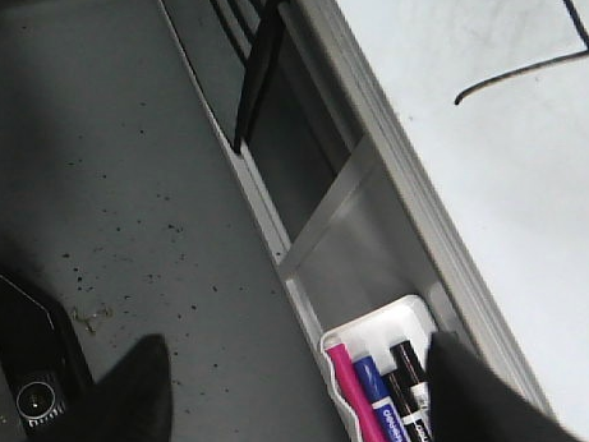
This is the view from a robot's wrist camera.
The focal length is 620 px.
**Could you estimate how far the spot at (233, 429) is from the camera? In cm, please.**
102.5 cm.

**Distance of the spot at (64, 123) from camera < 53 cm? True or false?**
False.

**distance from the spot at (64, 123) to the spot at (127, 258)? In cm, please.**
28.4 cm.

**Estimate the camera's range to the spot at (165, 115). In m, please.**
1.188 m.

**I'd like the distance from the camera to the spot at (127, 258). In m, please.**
1.086 m.

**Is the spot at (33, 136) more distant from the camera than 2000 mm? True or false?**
False.

